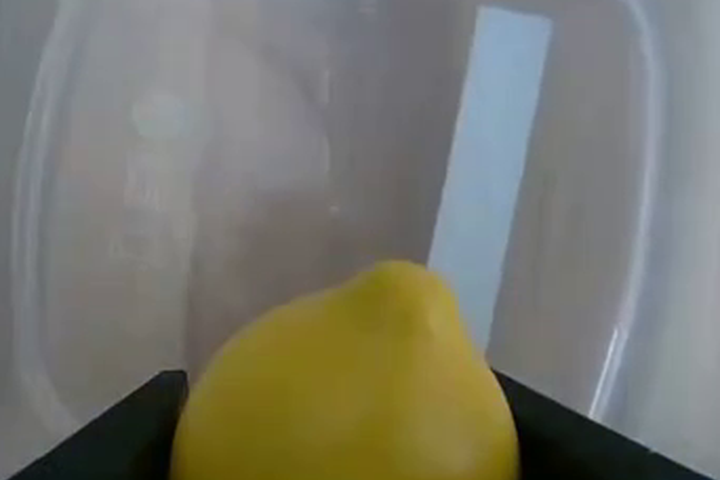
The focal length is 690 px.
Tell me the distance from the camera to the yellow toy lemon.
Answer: 3.0 inches
